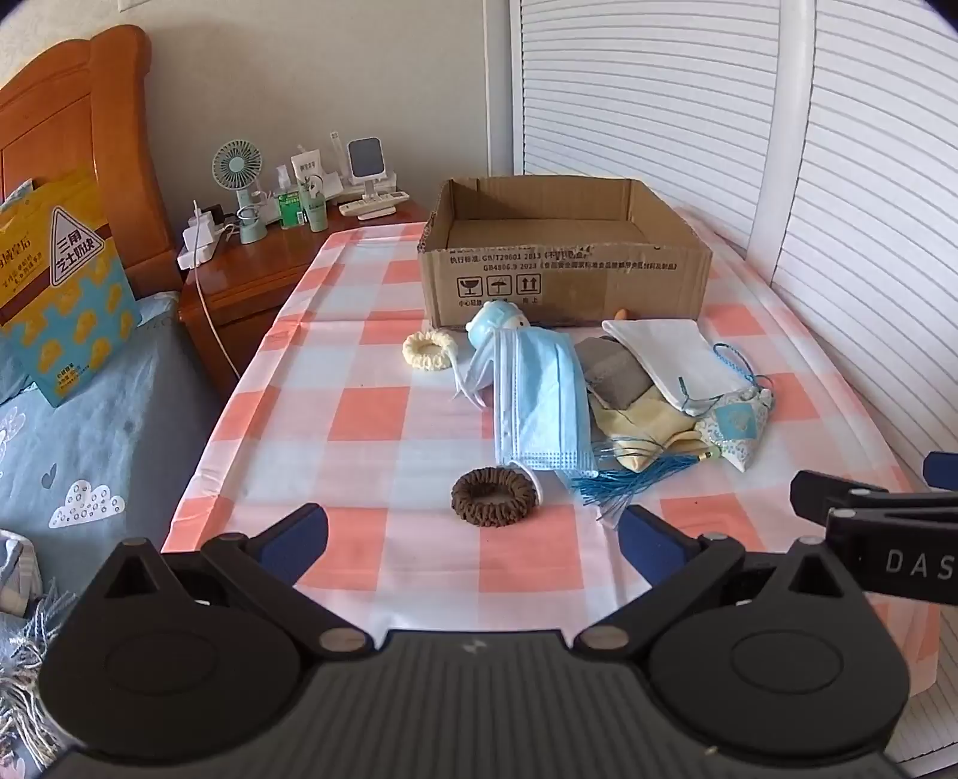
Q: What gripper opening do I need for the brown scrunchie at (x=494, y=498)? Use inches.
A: about 2 inches
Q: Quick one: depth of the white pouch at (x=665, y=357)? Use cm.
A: about 33 centimetres
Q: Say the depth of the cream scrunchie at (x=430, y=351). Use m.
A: about 0.37 metres
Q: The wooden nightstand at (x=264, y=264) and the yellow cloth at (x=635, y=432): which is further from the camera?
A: the wooden nightstand
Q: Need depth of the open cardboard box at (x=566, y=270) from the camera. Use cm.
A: about 35 centimetres
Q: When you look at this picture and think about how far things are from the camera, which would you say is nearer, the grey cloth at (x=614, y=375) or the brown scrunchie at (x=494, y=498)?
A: the brown scrunchie
